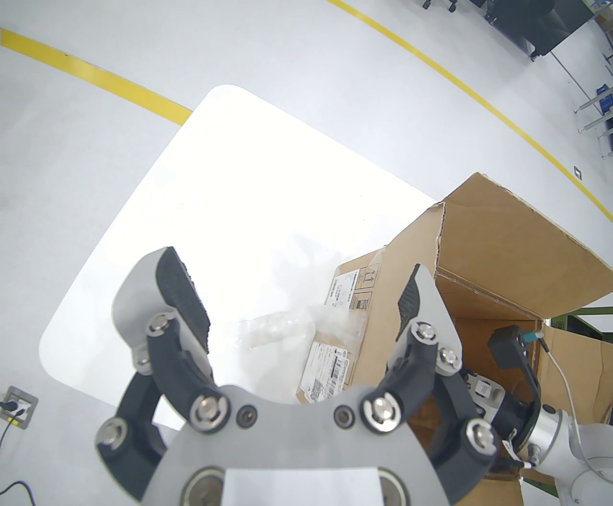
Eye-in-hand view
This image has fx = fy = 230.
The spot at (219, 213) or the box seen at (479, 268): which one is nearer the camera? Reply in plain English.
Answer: The closer one is the box seen at (479, 268).
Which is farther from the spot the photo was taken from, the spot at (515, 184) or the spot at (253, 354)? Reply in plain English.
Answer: The spot at (515, 184), I'd say.
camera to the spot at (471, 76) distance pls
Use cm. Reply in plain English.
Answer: The depth is 176.6 cm.
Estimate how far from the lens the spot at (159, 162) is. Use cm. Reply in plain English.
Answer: About 39.2 cm from the camera.
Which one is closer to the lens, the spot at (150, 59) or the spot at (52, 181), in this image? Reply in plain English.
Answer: The spot at (52, 181), by the look of it.
